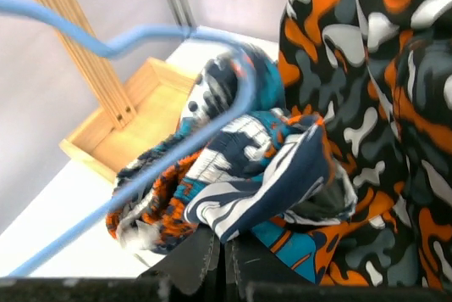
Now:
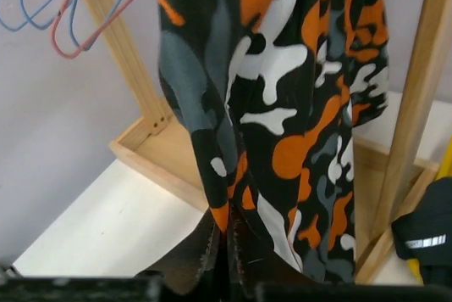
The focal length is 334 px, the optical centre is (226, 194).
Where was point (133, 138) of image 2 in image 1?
[91, 135]
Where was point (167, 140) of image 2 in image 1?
[134, 137]
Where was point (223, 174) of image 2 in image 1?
moved
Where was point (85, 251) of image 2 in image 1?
hidden
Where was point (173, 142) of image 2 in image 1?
[141, 139]
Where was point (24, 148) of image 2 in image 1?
out of view
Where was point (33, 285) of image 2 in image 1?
on the gripper
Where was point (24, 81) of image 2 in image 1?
out of view
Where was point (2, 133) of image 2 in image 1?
out of view
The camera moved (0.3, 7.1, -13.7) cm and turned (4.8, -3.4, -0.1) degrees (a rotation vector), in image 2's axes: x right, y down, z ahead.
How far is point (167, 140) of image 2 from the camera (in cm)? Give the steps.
Same point in image 1: (134, 137)
Lens distortion: small
Corrected for the turn = (134, 137) rotated by (-4.8, 3.4, 0.1) degrees = (156, 166)
Disparity in y = 166 − 140 = 26 px
Pixels from centre = 166 − 194 = -28 px
Depth = (focal length × move down − pixels from centre × move ahead) ÷ disparity = (334 × 7.1 − (-28) × (-13.7)) ÷ 26 = (2371.4 − 383.6) ÷ 26 = 1987.8 ÷ 26 = 76.5 cm
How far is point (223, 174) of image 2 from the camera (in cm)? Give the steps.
Same point in image 1: it moved, so can't triangulate
Estimated depth ≈ 12.0 cm
